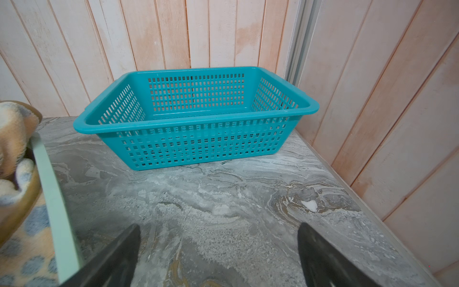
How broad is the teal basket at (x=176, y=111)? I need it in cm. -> 33.5
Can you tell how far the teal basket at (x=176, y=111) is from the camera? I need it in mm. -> 441
